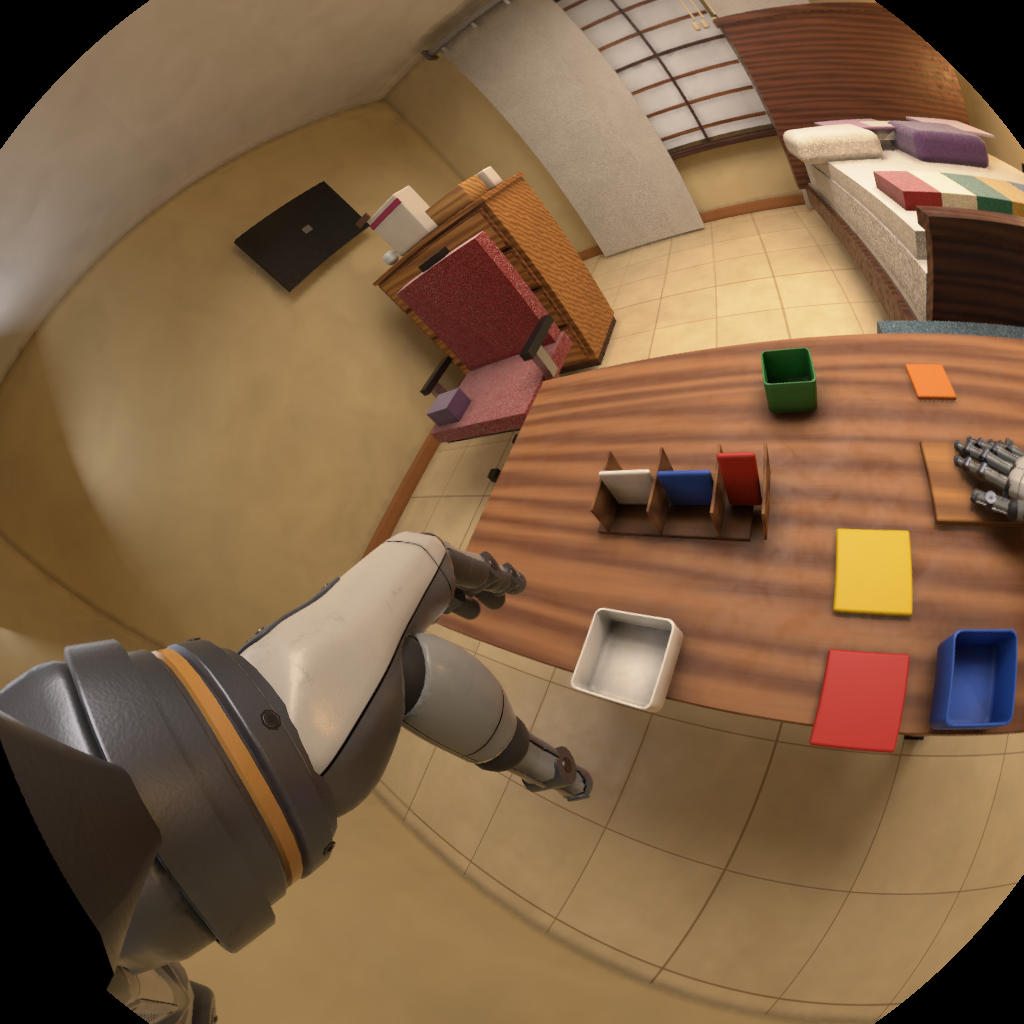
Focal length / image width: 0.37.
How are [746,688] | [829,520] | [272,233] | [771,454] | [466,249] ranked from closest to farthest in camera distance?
[746,688]
[829,520]
[771,454]
[466,249]
[272,233]

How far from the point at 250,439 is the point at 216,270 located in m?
1.240

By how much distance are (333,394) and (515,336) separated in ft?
4.709

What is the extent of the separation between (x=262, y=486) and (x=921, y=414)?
2.767 metres

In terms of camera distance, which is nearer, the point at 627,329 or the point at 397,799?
the point at 397,799

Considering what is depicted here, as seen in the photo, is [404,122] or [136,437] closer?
[136,437]

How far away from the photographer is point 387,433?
2711 millimetres

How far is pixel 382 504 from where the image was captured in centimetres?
270.2

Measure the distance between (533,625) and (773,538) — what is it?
345 mm

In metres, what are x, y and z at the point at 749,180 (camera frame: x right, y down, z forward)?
(2.145, -2.994, 1.977)

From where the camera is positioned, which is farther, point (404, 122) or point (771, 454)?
point (404, 122)

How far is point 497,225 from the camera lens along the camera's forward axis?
1550 mm

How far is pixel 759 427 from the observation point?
0.459m

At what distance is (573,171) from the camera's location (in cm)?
243.8

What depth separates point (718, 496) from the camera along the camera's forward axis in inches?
15.71

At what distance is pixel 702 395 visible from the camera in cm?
55.5

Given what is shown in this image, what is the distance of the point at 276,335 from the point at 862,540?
2.882 meters

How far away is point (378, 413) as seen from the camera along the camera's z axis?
264.5 centimetres

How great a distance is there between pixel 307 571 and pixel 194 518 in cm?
85.2

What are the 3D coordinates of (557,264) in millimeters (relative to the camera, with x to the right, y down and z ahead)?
(265, -1442, 1868)

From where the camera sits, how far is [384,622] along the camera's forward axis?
3.47 inches

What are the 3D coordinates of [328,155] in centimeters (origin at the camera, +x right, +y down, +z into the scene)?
(-158.8, -308.6, 194.4)

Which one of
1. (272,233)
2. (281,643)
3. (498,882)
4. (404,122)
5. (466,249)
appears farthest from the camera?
(404,122)
